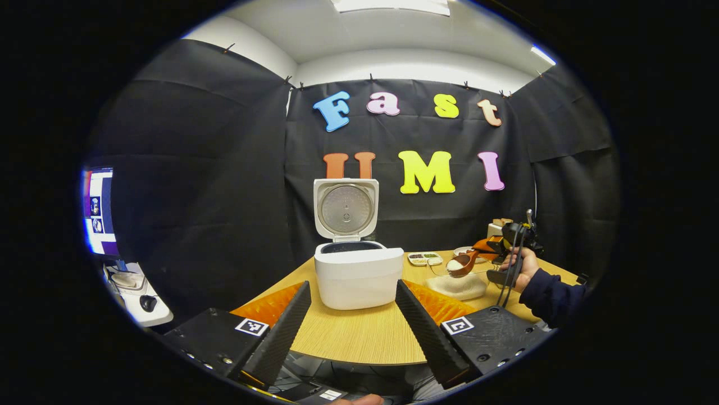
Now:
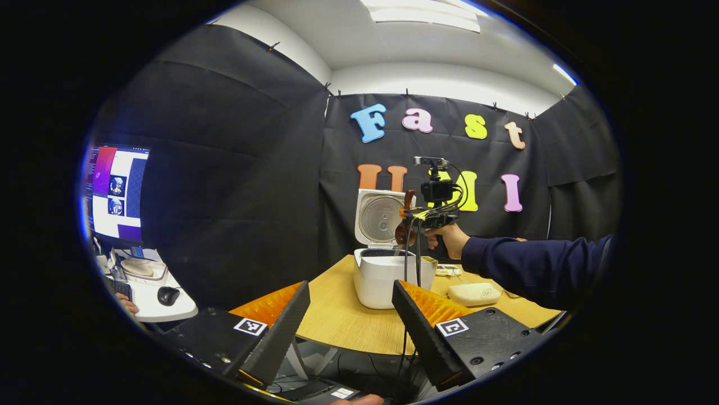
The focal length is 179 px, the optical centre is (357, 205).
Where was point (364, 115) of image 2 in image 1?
[327, 103]
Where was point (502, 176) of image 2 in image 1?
[479, 155]
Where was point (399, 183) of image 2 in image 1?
[368, 170]
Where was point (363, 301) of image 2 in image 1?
[328, 301]
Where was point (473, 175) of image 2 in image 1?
[447, 155]
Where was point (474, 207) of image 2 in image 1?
[451, 188]
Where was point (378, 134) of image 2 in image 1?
[343, 122]
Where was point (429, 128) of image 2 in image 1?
[396, 111]
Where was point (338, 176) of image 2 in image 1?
[303, 169]
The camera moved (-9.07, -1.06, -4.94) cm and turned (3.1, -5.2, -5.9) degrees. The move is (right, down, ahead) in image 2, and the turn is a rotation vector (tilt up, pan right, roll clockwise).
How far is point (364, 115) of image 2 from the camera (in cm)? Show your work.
Match in image 1: (327, 103)
Lens distortion: too large to triangulate
Depth by eye ≈ 125.3 cm
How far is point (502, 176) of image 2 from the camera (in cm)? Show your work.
Match in image 1: (479, 155)
Lens distortion: too large to triangulate
Depth by eye ≈ 94.4 cm
